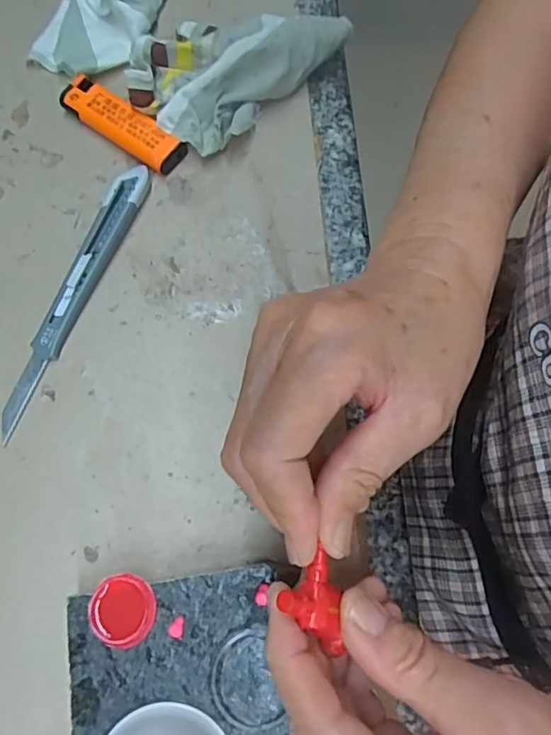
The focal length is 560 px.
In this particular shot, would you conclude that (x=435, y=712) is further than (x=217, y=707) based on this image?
No

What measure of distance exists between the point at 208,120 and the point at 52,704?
1.009 ft

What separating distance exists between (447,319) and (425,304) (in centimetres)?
1.1

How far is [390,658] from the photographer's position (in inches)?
6.74

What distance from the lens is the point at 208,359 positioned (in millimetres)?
289

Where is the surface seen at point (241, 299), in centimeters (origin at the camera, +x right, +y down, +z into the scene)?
(-1.8, -3.7, 30.2)

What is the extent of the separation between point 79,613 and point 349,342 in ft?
0.56

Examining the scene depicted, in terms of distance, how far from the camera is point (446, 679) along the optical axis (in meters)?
0.17

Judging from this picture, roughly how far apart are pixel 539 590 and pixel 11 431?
0.831 feet

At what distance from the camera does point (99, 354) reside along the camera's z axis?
287mm

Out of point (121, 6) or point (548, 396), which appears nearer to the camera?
point (548, 396)

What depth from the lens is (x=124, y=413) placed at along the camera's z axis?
0.28 metres

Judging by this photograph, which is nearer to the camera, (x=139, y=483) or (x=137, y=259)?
(x=139, y=483)

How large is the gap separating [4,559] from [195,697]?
108 millimetres

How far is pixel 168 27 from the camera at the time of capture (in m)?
0.35

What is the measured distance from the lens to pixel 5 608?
0.25 m

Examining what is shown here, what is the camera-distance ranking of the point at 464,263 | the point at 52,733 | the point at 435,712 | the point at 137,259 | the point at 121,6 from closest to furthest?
the point at 435,712, the point at 464,263, the point at 52,733, the point at 137,259, the point at 121,6

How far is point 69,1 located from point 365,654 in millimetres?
407

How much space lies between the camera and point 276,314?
0.18m

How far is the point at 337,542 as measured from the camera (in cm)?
18.0

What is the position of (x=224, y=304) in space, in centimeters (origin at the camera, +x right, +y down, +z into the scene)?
(-2.7, -3.4, 30.1)

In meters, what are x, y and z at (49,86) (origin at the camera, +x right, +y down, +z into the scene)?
(-0.140, -0.174, 0.345)

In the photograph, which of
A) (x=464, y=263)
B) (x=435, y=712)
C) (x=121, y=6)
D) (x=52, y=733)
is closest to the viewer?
(x=435, y=712)
